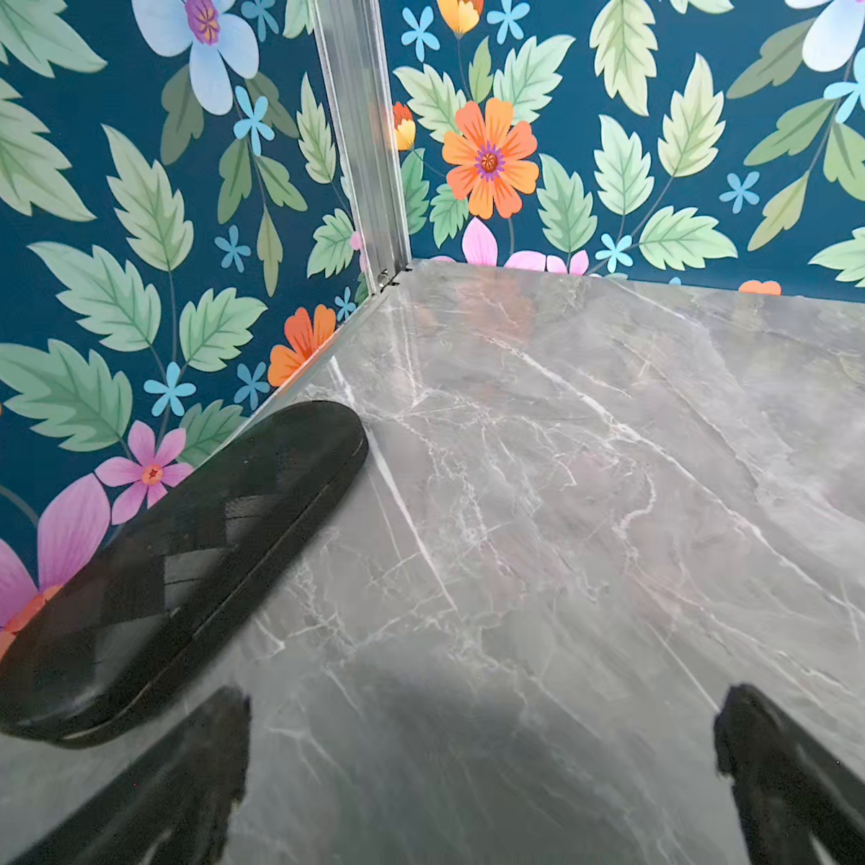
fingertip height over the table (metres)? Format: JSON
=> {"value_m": 0.084}
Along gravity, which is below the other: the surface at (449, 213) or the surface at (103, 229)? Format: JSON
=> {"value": "surface at (449, 213)"}
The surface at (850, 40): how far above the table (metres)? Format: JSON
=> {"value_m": 0.152}
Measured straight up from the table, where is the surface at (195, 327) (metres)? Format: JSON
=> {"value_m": 0.040}
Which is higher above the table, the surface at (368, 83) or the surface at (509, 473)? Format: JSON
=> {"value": "surface at (368, 83)"}
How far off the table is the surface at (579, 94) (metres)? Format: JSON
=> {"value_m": 0.124}
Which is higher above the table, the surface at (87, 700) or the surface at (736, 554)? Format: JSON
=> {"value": "surface at (87, 700)"}
